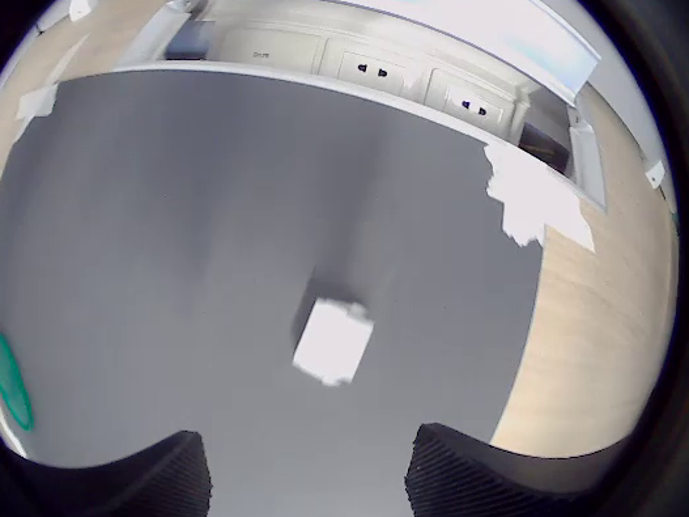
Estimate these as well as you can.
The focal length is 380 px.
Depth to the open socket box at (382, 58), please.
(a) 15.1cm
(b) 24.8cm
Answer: (b) 24.8cm
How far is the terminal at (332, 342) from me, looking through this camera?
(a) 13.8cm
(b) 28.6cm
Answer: (a) 13.8cm
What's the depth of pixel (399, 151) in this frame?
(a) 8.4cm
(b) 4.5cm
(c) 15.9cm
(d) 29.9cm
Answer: (c) 15.9cm
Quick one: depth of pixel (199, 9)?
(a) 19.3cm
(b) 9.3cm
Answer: (a) 19.3cm
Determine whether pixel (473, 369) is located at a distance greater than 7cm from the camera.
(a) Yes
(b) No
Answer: (a) Yes
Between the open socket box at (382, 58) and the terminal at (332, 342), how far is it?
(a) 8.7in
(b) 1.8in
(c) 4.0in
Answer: (a) 8.7in
